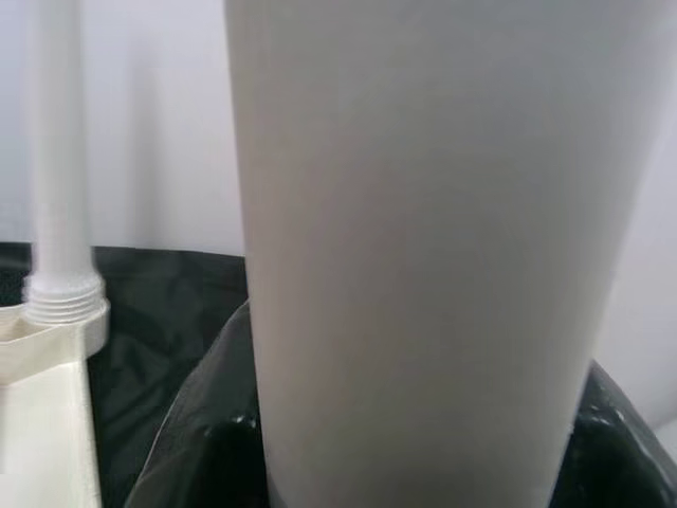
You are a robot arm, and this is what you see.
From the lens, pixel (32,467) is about 0.24 metres away.
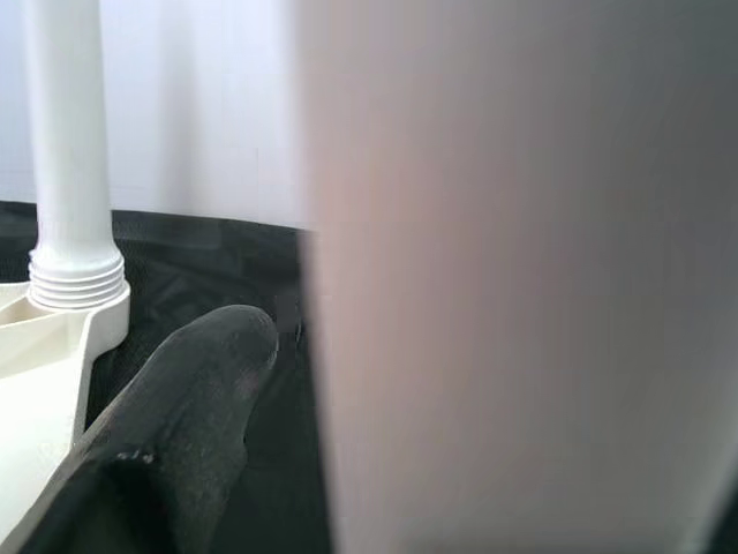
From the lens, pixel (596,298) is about 0.05 metres away.
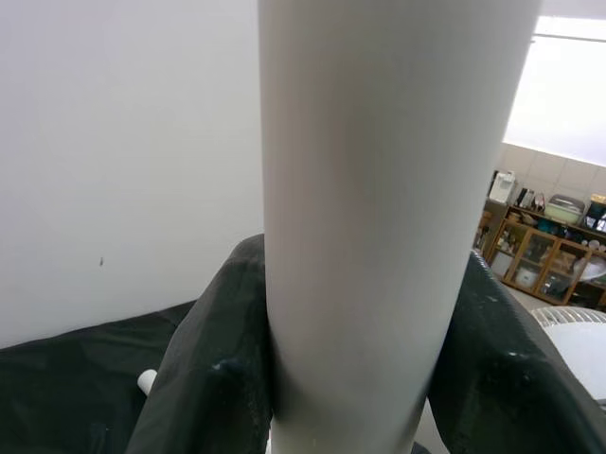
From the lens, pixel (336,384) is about 0.06 metres away.
